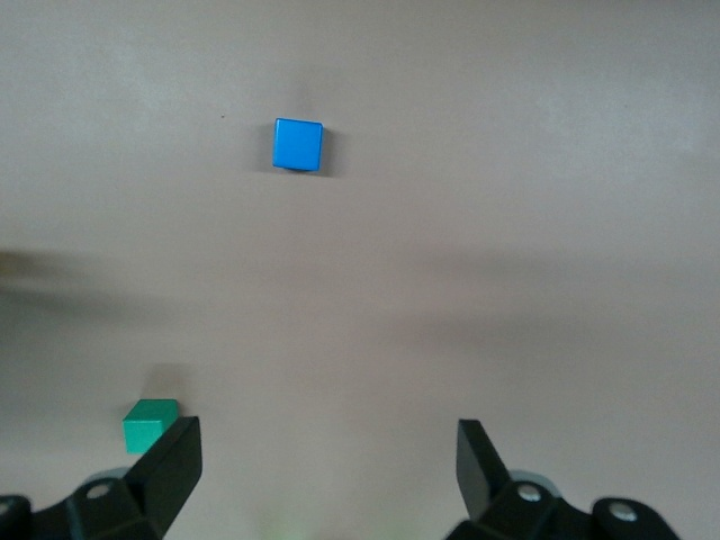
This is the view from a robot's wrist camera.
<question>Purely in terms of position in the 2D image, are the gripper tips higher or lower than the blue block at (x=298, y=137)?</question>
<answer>lower</answer>
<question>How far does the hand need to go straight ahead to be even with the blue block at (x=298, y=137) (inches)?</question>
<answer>~12.4 inches</answer>
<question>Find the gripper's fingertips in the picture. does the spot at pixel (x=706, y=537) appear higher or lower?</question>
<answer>lower</answer>
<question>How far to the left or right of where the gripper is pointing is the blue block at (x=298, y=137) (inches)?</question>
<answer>2.1 inches left</answer>
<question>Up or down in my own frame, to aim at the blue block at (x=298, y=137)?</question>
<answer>up</answer>
